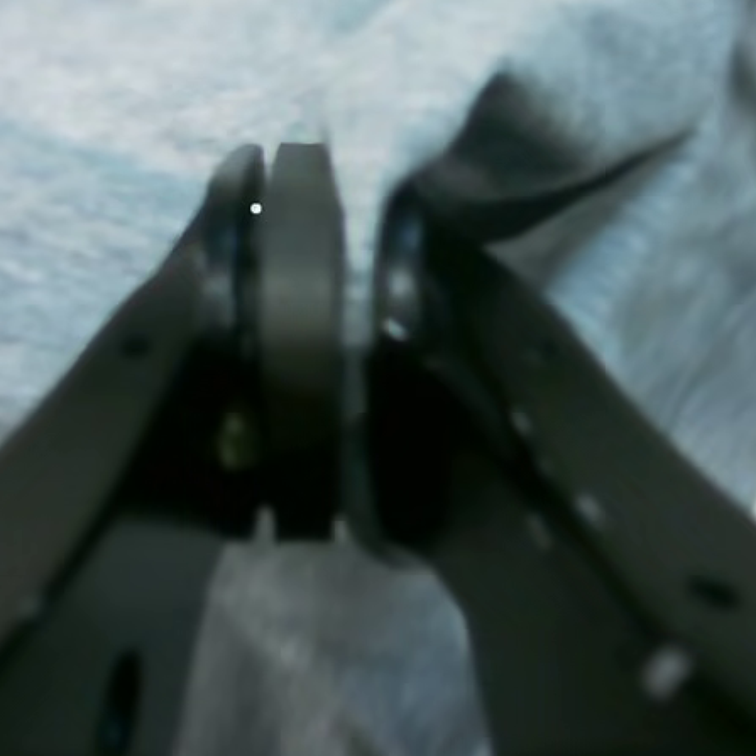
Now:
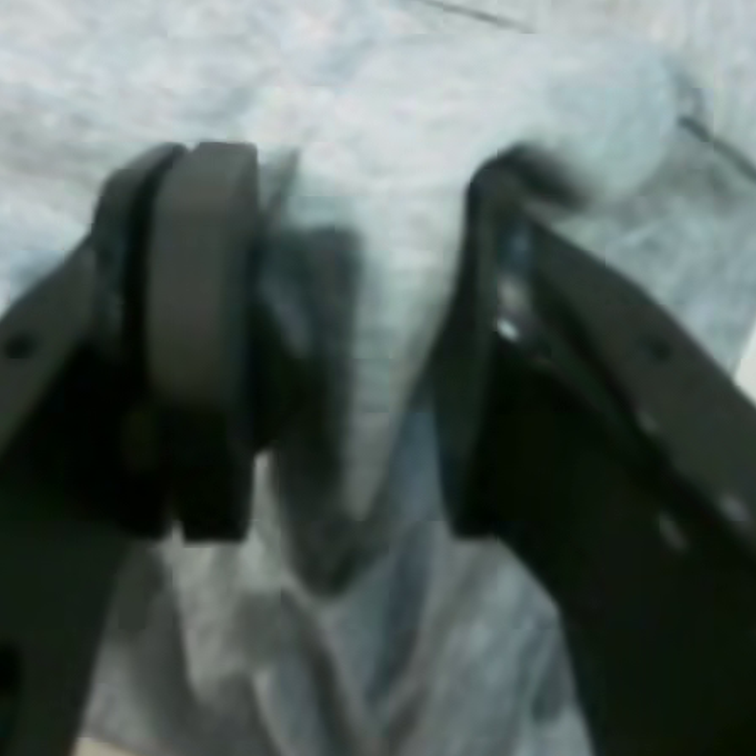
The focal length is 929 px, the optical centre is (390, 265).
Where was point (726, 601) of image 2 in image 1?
on the gripper
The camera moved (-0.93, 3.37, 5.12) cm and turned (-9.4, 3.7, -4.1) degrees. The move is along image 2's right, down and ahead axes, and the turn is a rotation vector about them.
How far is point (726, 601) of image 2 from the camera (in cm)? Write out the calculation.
In image 1: it moves with the camera, so can't triangulate
Depth ≈ 6.0 cm
